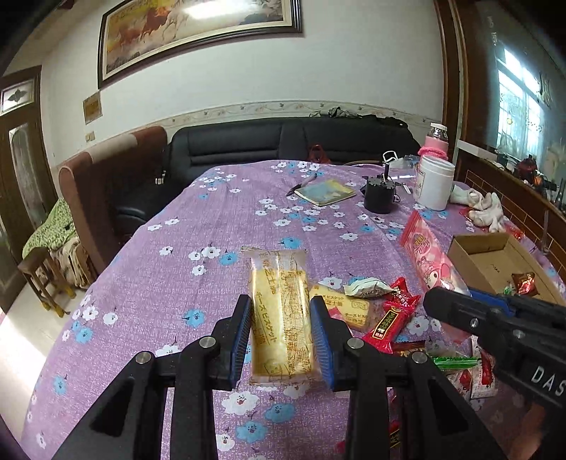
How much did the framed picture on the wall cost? Can't tell from the photo.
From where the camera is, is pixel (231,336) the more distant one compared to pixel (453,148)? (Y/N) N
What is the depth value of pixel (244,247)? 293 mm
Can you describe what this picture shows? A gripper reaches over a table with a purple floral cloth, where various snack packets and other items lie in a room with a sofa.
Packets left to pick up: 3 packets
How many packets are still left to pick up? 3 packets
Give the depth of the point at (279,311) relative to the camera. 118 mm
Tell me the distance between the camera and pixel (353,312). 196 mm
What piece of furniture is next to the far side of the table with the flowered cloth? A black and brown sofa is next to the far side of the table.
